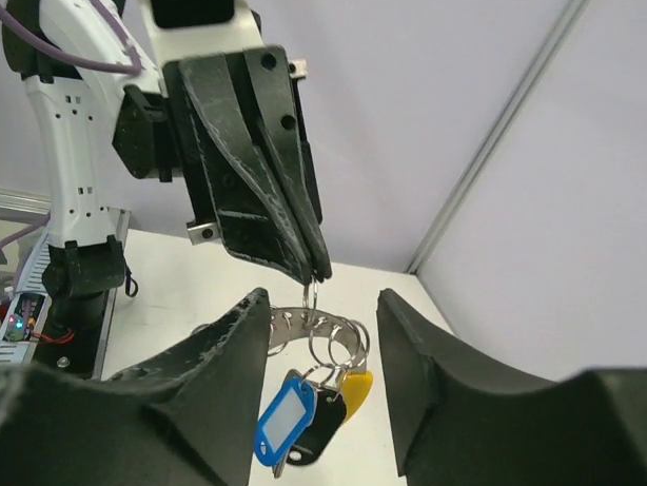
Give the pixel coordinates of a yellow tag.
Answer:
(357, 389)

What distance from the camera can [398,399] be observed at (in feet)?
0.334

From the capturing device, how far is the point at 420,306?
997 mm

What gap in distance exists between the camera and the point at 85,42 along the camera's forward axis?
37.8 centimetres

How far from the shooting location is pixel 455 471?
6.4cm

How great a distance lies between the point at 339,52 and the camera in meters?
0.761

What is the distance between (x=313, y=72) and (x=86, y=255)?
509 mm

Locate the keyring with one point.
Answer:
(332,328)

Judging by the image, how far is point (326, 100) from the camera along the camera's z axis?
0.809m

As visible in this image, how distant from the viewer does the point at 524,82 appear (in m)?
0.886

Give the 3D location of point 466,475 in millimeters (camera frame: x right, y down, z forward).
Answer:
(21, 35, 60)

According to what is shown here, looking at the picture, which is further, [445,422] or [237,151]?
[237,151]

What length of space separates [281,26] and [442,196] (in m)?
0.552

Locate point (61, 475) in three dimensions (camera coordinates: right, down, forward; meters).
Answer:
(-0.024, 0.021, 0.037)

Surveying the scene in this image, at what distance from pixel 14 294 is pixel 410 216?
818 mm

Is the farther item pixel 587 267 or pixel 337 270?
pixel 337 270

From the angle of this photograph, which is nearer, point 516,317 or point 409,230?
point 516,317

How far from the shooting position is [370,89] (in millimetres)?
818

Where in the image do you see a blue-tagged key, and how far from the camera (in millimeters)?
[283, 415], 189 millimeters

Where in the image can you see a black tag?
(325, 433)

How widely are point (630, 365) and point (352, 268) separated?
0.566 meters
